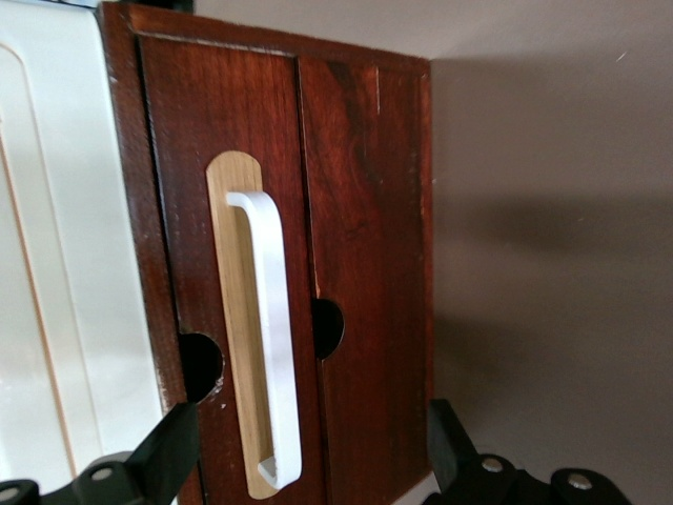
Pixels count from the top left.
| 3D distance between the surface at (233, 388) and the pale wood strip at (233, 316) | 1.7 in |
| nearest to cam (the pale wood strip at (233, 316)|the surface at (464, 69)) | the pale wood strip at (233, 316) |
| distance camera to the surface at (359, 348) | 11.0 in |
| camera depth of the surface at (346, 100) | 9.6 in |
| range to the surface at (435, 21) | 10.8 in |
